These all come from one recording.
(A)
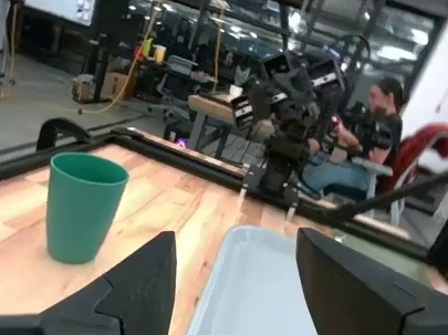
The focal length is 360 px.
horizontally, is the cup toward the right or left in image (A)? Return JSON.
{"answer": "left"}

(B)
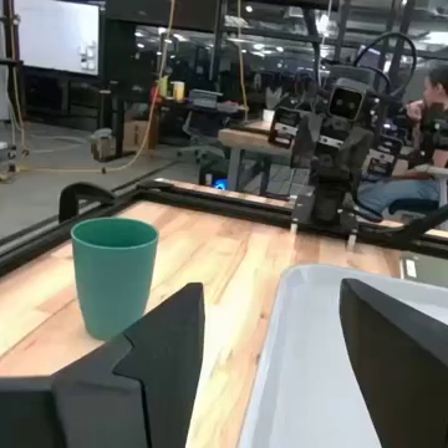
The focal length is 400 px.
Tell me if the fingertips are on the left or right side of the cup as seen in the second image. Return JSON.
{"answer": "right"}

